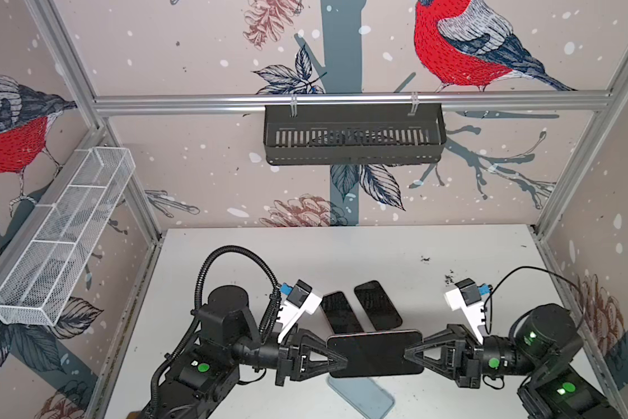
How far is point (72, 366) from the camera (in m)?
0.907
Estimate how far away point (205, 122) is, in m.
1.011
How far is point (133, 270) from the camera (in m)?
1.195
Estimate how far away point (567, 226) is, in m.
1.181
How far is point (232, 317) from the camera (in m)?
0.564
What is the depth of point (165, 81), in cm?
93.2
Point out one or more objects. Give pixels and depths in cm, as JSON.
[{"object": "white mesh tray", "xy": [41, 282], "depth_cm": 72.6}, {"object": "black wire basket", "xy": [360, 134], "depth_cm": 107.9}]
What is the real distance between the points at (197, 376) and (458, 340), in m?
0.371
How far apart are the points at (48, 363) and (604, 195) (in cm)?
129.3
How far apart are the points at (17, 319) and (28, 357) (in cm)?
14.4
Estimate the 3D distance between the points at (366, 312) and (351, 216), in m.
0.334
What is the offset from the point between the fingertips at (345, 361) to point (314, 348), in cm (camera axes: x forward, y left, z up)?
-2.1, 4.8, 2.4
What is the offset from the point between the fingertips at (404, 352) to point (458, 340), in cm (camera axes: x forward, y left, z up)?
-2.9, -7.1, 2.4
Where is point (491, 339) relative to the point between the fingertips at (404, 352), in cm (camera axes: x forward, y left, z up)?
-1.5, -12.6, 2.2
